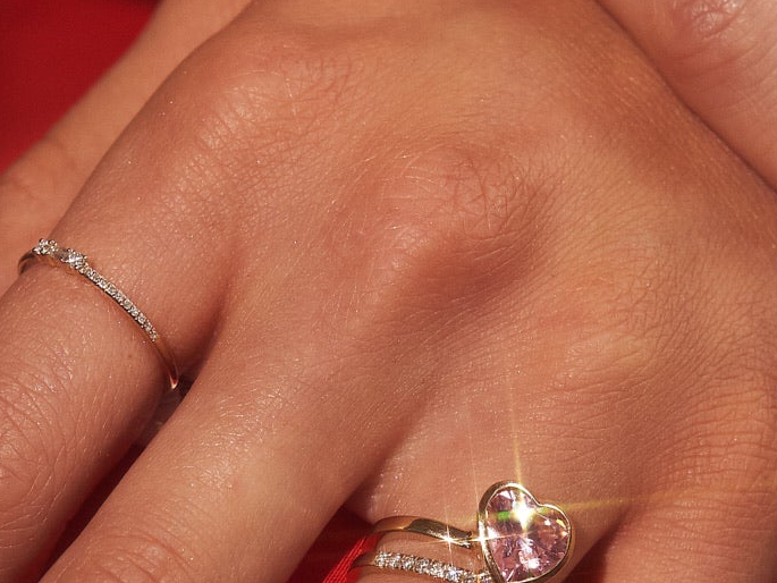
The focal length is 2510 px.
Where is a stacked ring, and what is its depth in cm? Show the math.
Pixel: (492, 569)
Edge pixels: (360, 554), (563, 566)
Size in pixels = √((563 - 360)² + (566 - 554)²) = 203 px
True size ≈ 1.9 cm
Distance from the camera = focal length × true size / size in pixels = 2510 × 1.9 / 203 = 23.5 cm
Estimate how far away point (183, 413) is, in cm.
24.0
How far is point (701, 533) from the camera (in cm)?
24.3
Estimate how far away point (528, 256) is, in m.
0.24
